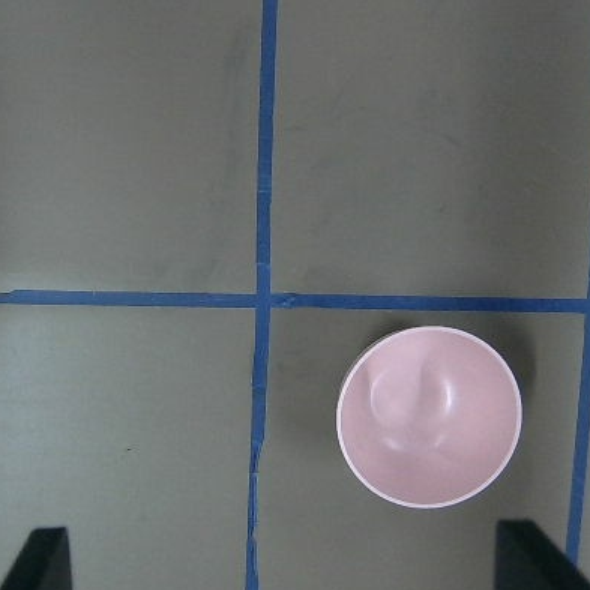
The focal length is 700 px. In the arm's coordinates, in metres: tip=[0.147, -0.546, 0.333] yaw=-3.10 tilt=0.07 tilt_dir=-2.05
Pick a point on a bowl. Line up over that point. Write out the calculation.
Bowl: pixel (430, 415)
Where the gripper would land: (231, 351)
Offset right in the image ≈ 0.140 m
Offset up in the image ≈ -0.049 m
Image right, in the arm's axes = (cos(yaw), sin(yaw)) = (cos(-3.10), sin(-3.10)) = (-0.999, -0.042)
Image up, in the arm's axes = (-sin(yaw), cos(yaw)) = (0.042, -0.999)
Move = offset right × image right + offset up × image up = 0.140 × (-0.999, -0.042) + (-0.049) × (0.042, -0.999) = (-0.142, 0.043) m
Goal = tip + move = (0.147, -0.546) + (-0.142, 0.043) = (0.005, -0.503) m
Distance to move = √((-0.142)² + 0.043²) = 0.148 m
Lined up already (within 0.02 m)? 0.148 ≥ 0.02, so no
